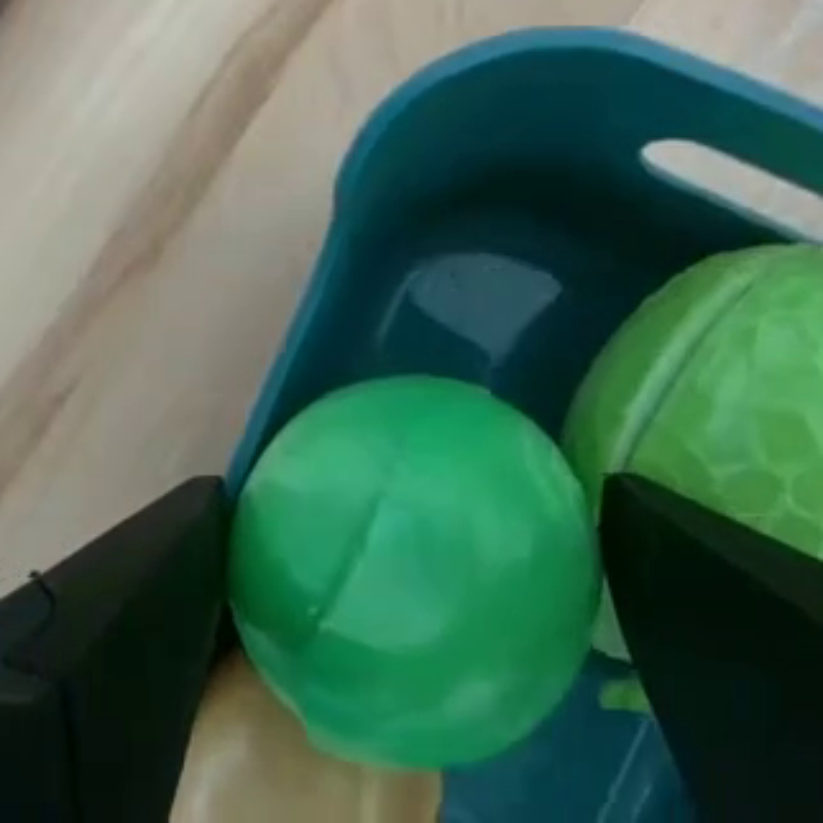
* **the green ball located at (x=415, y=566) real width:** 4.0 cm
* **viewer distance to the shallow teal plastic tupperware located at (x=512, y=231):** 13.5 cm
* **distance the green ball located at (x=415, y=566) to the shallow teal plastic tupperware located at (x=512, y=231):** 7.1 cm
